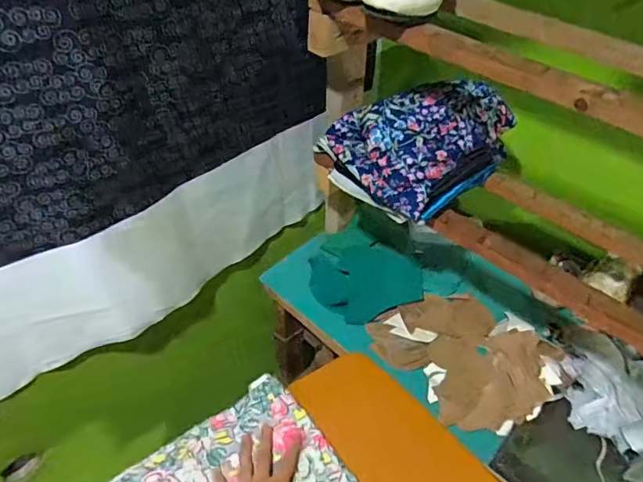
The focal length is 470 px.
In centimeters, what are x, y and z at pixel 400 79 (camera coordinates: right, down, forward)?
(16.5, -33.9, 99.7)

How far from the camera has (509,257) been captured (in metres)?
0.645

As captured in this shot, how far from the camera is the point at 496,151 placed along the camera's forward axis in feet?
2.409

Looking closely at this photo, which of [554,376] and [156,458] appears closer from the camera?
[156,458]

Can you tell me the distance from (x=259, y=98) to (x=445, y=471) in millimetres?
664

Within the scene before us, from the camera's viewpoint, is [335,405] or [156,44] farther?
[335,405]

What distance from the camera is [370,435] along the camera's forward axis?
0.797m

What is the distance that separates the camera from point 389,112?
2.266 feet

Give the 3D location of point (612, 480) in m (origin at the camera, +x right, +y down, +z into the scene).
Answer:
(0.409, 0.336, 0.666)

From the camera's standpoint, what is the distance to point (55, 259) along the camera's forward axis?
678mm

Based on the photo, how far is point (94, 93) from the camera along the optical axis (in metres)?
0.565

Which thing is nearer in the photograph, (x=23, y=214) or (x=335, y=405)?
(x=23, y=214)

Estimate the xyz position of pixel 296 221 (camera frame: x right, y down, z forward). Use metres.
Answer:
(-0.054, -0.044, 1.049)

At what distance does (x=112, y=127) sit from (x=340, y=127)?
31.7 centimetres

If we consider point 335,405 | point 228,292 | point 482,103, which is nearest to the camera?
point 482,103

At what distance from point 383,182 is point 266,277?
1.274ft

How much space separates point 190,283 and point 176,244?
9.6cm

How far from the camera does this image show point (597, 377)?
2.440 feet

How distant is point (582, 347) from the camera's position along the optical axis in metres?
0.814

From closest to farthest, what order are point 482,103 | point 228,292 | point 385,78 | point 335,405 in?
point 482,103 < point 335,405 < point 385,78 < point 228,292

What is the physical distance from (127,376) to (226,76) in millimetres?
673

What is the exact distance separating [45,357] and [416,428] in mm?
610

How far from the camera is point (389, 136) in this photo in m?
0.662
